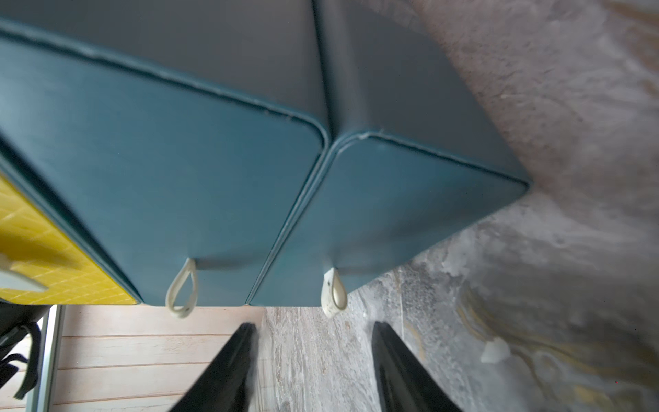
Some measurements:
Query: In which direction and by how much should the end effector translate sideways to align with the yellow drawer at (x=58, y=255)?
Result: left by 0.107 metres
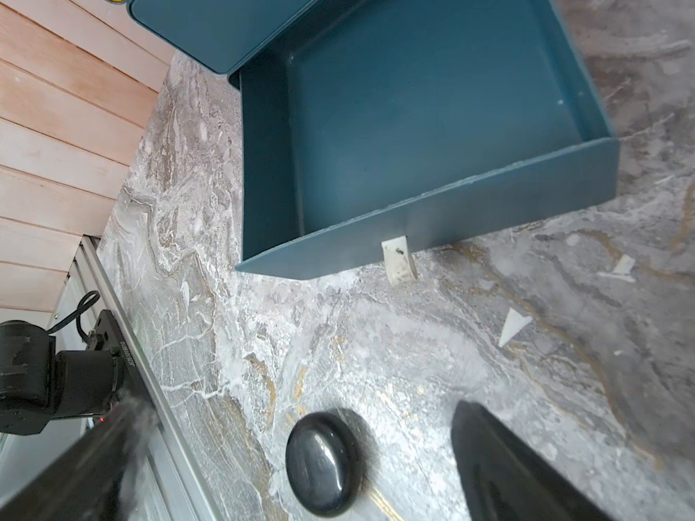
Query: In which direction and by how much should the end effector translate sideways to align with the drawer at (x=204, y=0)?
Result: left by 0.059 metres
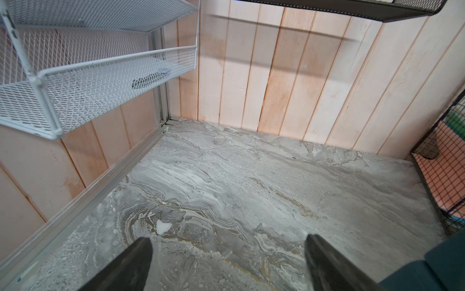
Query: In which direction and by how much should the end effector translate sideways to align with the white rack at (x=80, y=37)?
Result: left by 0.217 metres
